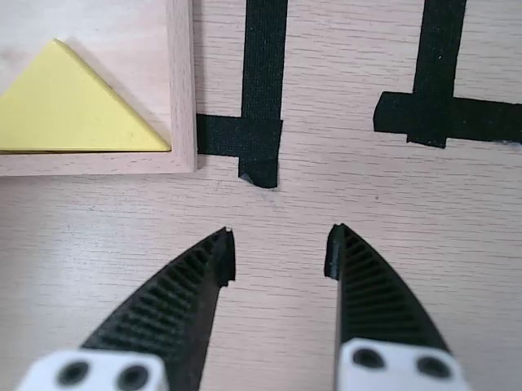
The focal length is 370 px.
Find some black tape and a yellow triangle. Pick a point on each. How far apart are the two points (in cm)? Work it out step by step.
Black tape: at (428, 114), depth ≈ 17.3 cm
Yellow triangle: at (59, 107), depth ≈ 16.6 cm
Difference across the image ≈ 16.8 cm
Depth difference = 17.3 − 16.6 = 0.7 cm
Straight-line distance = √(difference across the image² + depth difference²) = √(16.8² + 0.7²) = 16.8 cm
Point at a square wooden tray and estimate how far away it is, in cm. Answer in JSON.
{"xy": [134, 42], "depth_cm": 16.8}
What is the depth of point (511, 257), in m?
0.184
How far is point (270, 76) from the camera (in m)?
0.171
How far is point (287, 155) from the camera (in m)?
0.177
